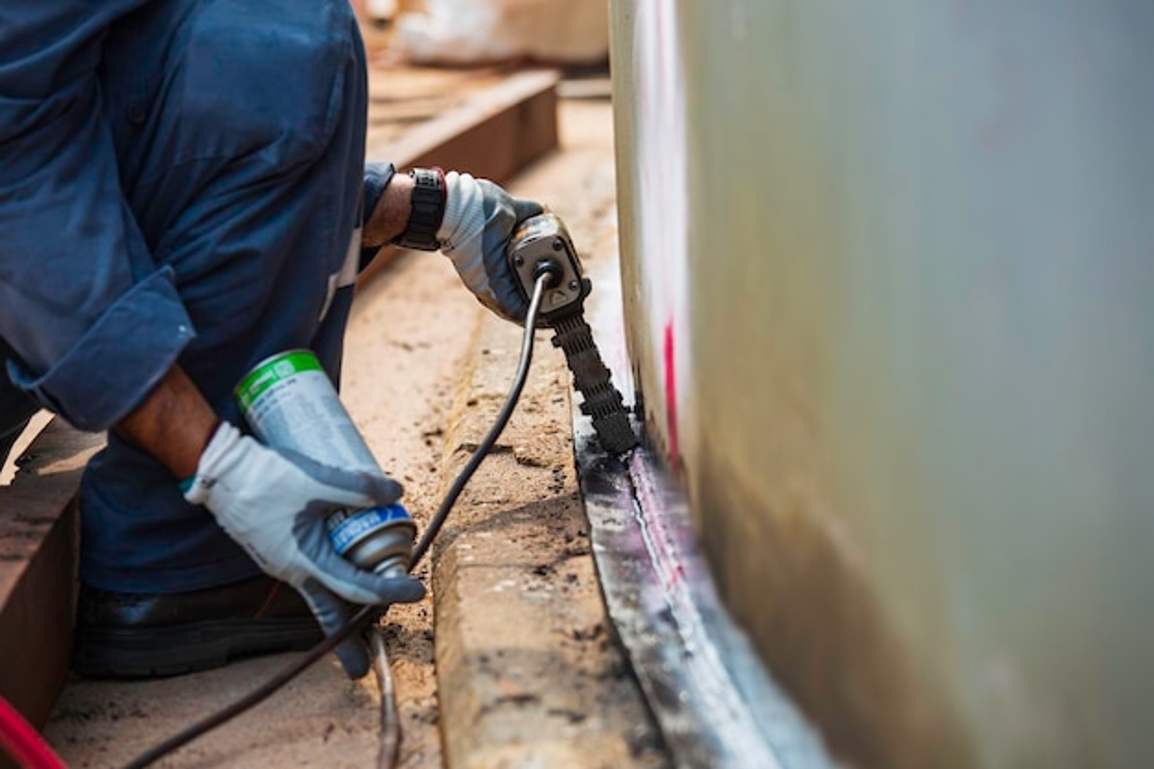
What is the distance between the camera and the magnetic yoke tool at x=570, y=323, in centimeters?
205 centimeters
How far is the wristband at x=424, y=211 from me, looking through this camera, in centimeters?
204 centimeters
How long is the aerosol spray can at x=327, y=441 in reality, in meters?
0.19 meters
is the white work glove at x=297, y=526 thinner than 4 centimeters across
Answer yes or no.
no
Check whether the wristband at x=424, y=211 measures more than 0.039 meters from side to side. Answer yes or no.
no
